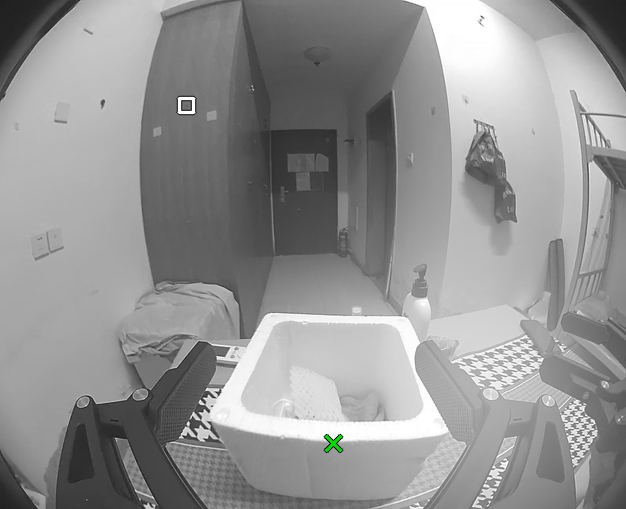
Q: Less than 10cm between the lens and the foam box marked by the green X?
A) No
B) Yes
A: A
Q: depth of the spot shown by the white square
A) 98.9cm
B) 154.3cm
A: A
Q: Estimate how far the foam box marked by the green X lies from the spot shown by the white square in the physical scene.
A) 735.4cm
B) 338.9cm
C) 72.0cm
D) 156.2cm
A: D
